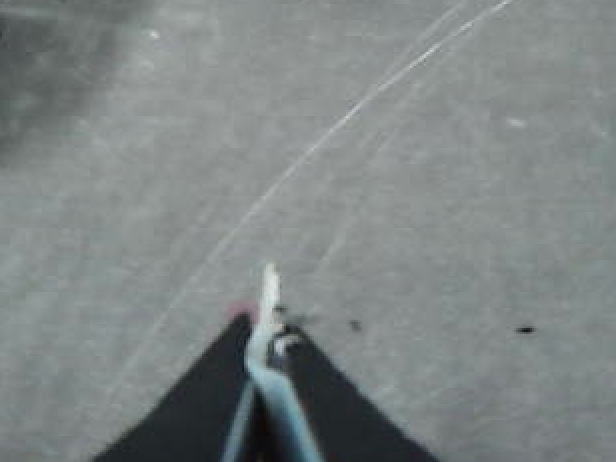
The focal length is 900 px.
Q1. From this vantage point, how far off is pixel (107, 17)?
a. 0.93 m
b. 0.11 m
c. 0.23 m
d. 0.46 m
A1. d. 0.46 m

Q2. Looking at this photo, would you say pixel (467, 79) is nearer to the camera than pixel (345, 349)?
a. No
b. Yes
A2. a. No

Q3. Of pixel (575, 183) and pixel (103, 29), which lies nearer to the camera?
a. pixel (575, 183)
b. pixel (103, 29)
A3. a. pixel (575, 183)

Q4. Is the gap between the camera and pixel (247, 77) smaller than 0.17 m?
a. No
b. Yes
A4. a. No

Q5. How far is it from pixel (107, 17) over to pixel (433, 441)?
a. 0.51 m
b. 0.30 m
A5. b. 0.30 m

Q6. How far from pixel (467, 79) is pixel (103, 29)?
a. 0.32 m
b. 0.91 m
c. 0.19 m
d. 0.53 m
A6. c. 0.19 m

